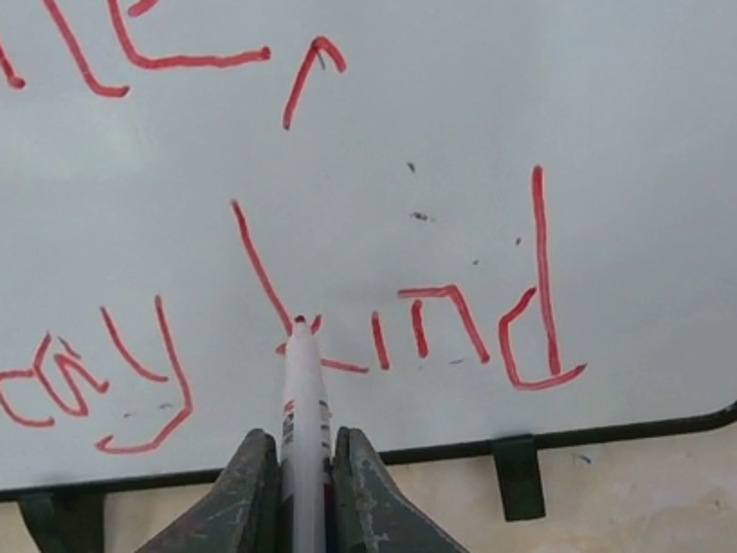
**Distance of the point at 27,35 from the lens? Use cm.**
About 18.9 cm.

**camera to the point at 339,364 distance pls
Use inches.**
I'd say 9.0 in.

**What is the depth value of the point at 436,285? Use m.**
Estimated at 0.214 m.

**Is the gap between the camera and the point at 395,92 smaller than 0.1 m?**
no

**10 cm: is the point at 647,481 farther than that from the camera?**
yes

